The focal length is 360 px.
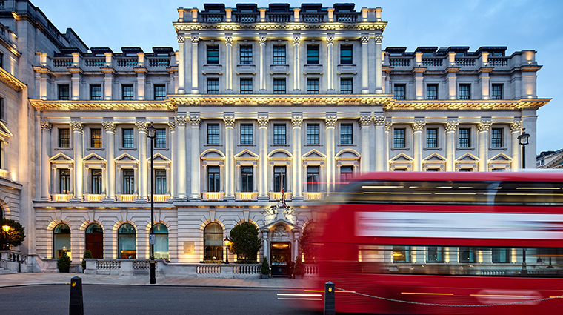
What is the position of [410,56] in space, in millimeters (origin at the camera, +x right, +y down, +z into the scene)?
(11617, -9106, 32094)

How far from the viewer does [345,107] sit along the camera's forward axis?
30.0 m

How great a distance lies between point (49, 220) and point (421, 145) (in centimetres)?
3271

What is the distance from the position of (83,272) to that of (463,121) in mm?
32330

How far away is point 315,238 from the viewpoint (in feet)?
33.7

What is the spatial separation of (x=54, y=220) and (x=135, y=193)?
23.3 ft

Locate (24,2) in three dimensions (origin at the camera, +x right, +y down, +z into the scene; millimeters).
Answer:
(-21274, -12795, 29344)

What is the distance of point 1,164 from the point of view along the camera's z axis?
2714cm

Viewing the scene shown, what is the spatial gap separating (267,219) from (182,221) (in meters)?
7.04

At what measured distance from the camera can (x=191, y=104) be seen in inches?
1173

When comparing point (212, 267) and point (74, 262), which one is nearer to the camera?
point (212, 267)

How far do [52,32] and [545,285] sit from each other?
4006cm

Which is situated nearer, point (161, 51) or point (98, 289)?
point (98, 289)

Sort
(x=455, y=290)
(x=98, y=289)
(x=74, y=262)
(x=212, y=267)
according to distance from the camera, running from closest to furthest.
(x=455, y=290) < (x=98, y=289) < (x=212, y=267) < (x=74, y=262)

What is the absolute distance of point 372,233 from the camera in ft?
31.1

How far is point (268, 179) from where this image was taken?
98.7 feet

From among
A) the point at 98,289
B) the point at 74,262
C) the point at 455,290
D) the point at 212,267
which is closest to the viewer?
the point at 455,290

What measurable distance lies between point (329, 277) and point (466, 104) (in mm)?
26134

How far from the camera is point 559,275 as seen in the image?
8984mm

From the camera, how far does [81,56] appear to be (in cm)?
3142

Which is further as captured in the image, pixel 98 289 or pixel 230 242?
pixel 230 242

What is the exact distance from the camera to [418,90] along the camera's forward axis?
3108 centimetres

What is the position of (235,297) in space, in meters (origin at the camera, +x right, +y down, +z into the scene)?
(-1.93, 5.93, 15.04)
